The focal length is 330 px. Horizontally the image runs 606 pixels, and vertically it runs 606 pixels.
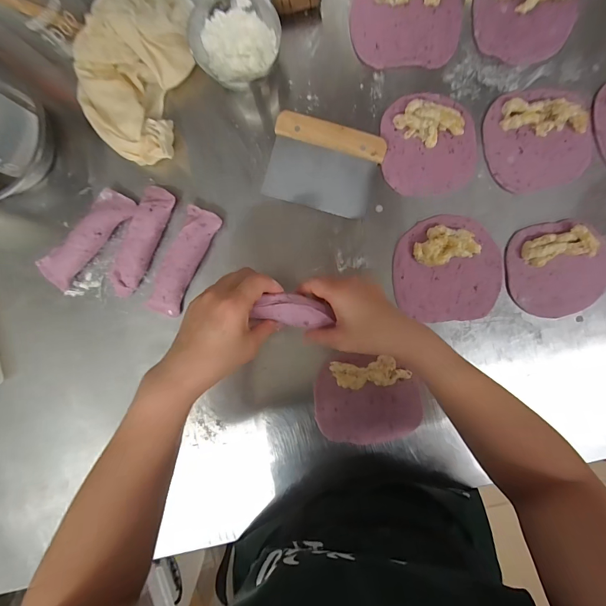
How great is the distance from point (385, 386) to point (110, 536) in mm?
330

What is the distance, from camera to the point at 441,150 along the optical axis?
44.7cm

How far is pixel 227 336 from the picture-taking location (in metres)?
0.305

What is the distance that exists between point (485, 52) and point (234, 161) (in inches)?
14.44

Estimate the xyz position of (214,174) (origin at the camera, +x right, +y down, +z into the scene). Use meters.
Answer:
(-0.121, -0.180, 0.479)

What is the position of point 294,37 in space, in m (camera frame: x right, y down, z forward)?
(-0.010, -0.358, 0.457)

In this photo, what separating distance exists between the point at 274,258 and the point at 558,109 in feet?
1.393

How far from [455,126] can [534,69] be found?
0.429 feet

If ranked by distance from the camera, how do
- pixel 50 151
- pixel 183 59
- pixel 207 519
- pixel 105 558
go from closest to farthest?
pixel 105 558 → pixel 183 59 → pixel 50 151 → pixel 207 519

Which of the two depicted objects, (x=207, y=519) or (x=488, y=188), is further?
(x=207, y=519)

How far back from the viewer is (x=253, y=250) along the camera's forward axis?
51.5 centimetres

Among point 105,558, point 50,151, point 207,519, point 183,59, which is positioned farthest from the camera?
point 207,519

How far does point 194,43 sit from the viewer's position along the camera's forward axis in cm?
41.5

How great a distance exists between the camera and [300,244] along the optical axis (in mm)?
499

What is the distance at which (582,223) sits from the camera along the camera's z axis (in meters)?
0.432

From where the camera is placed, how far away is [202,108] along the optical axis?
500mm

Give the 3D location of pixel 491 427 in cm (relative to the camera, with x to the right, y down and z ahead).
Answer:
(18.1, 11.9, 30.6)

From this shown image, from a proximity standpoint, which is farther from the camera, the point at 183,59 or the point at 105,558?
the point at 183,59

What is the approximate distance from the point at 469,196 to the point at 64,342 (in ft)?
2.030

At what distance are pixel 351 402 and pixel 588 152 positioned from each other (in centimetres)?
47.0

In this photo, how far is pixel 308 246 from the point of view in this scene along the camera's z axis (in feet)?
1.621

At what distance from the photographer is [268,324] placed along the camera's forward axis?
352mm

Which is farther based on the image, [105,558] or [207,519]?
[207,519]
